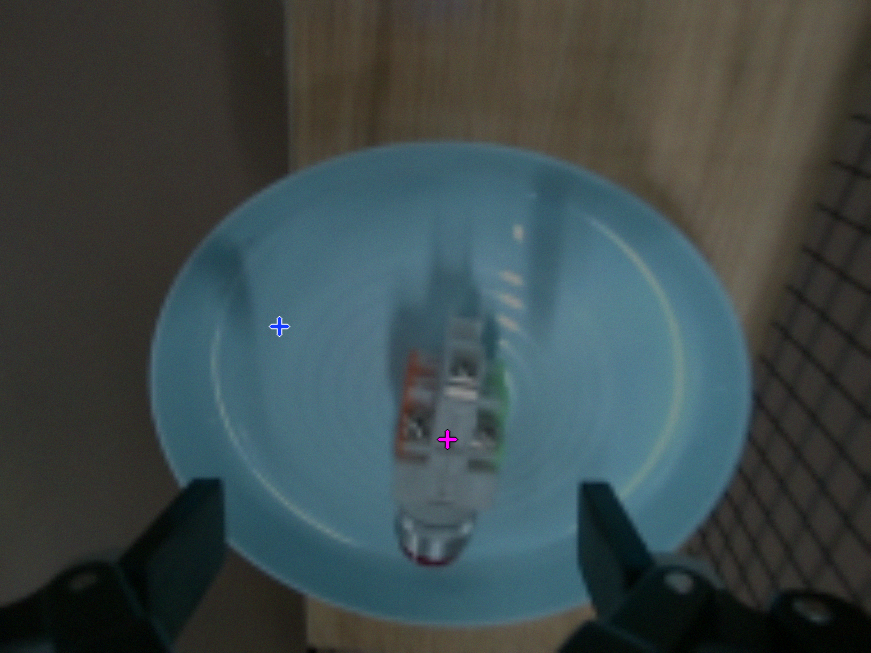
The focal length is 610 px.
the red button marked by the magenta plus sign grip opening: 3 cm
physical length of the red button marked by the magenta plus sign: 8 cm
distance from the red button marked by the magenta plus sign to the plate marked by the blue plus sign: 6 cm
